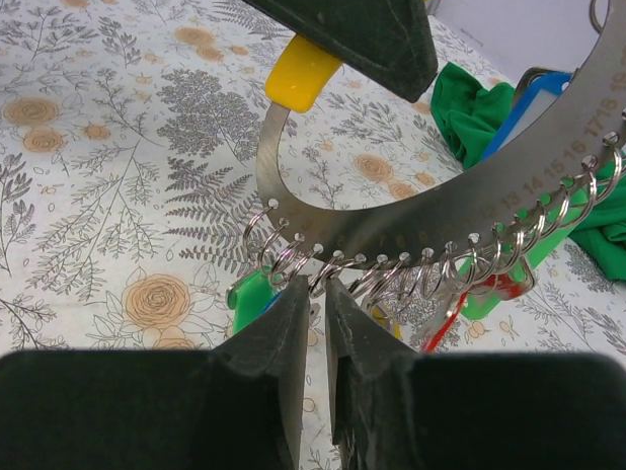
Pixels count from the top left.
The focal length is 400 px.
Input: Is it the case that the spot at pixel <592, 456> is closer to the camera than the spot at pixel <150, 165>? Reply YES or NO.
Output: YES
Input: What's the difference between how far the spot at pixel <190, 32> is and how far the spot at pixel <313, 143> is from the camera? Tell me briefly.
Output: Approximately 0.087 m.
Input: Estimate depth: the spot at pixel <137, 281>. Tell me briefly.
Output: Somewhere near 0.253 m.
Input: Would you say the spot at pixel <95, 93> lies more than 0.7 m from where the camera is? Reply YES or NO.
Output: NO
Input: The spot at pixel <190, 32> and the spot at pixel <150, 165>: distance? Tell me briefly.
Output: I'd say 0.245 m.
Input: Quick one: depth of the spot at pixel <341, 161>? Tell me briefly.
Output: Roughly 0.384 m.
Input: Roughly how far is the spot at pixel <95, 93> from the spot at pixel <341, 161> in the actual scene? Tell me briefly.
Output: Approximately 0.235 m.
